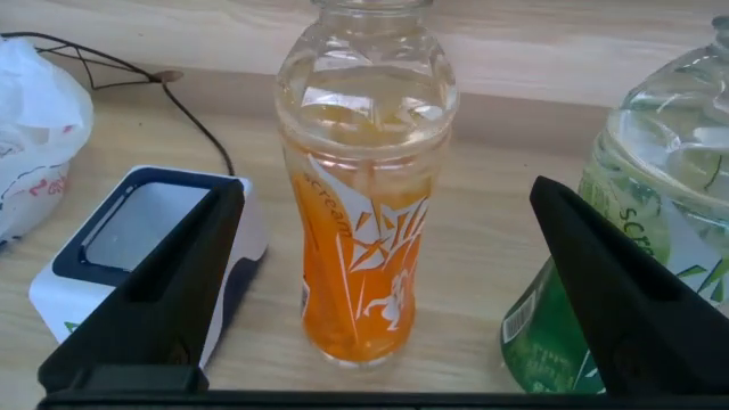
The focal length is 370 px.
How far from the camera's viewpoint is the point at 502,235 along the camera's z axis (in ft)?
1.06

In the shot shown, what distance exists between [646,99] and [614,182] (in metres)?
0.03

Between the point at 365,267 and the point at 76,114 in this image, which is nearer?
the point at 365,267

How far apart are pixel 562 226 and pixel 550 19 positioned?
43.3cm

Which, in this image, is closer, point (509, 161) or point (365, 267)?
point (365, 267)

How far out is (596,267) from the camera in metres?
0.09

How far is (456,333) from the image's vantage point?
0.25 meters

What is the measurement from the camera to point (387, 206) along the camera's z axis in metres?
0.14

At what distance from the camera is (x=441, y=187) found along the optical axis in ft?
1.22

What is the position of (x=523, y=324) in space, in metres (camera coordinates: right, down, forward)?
(0.085, 0.064, 0.200)

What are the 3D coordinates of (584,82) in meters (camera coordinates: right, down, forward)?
(0.285, -0.160, 0.483)

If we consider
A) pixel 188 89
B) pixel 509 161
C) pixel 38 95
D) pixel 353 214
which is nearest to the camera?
pixel 353 214

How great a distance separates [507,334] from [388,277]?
0.09 metres

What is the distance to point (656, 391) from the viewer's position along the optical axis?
71 millimetres

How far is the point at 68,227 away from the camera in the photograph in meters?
0.32

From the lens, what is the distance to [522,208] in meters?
0.35

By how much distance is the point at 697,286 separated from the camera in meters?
0.12

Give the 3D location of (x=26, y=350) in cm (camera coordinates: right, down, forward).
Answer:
(-21.5, 9.2, 23.5)

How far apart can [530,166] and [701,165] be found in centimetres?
31.0

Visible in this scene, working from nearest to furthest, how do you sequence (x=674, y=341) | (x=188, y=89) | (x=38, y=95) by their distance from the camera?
(x=674, y=341) < (x=38, y=95) < (x=188, y=89)

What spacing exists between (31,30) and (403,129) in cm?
75.3

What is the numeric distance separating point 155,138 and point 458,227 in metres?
0.36

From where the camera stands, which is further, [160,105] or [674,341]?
[160,105]
